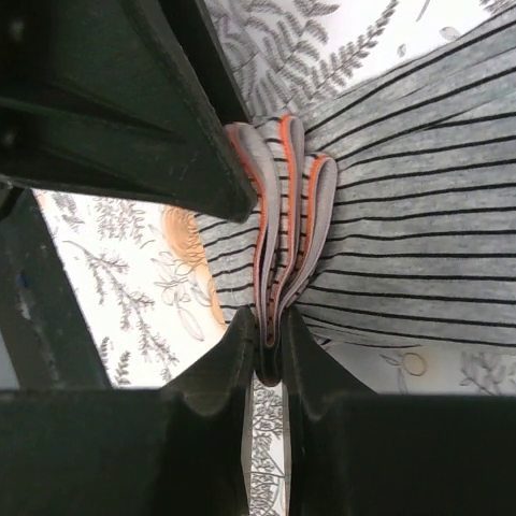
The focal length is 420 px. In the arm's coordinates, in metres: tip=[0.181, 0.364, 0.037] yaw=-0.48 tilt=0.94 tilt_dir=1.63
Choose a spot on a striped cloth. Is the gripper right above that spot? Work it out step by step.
Striped cloth: pixel (473, 233)
Spot straight below the gripper: (299, 307)
Error right in the picture ~ 0.062 m
Error up in the picture ~ 0.030 m
Picture right, in the arm's axes = (cos(yaw), sin(yaw)) = (cos(-0.48), sin(-0.48)) = (0.887, -0.462)
Picture up, in the arm's axes = (-sin(yaw), cos(yaw)) = (0.462, 0.887)
Move = error right * picture right + error up * picture up = 0.062 * (0.887, -0.462) + 0.030 * (0.462, 0.887) = (0.069, -0.002) m
Goal = tip + move = (0.181, 0.364) + (0.069, -0.002) = (0.250, 0.362) m
Distance to move = sqrt(0.069**2 + (-0.002)**2) = 0.069 m
Lined up (within 0.02 m)? 0.069 >= 0.02, so no
